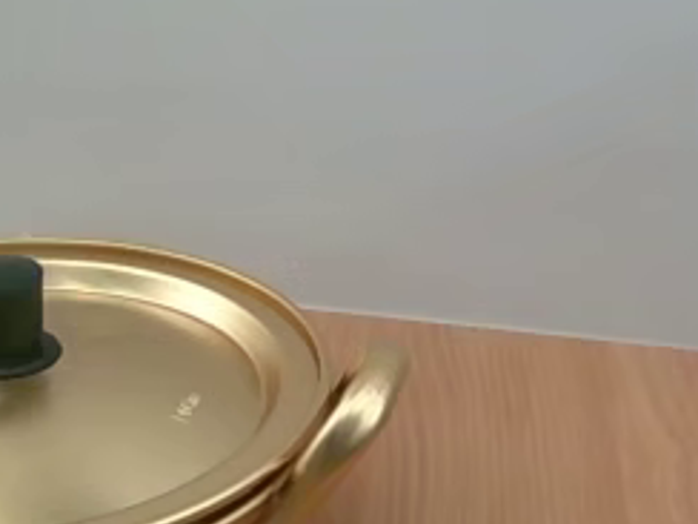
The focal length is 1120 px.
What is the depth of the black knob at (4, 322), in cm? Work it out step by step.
True span ≈ 3.3 cm
Opposite edges: (2, 256), (6, 382)
Apparent span = √((6 - 2)² + (382 - 256)²) = 126 px
Depth = focal length · true span / apparent span = 1120 · 3.3 / 126 = 29.3 cm
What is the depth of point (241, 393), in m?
0.294
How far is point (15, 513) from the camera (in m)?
0.238
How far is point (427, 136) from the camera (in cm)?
45.7
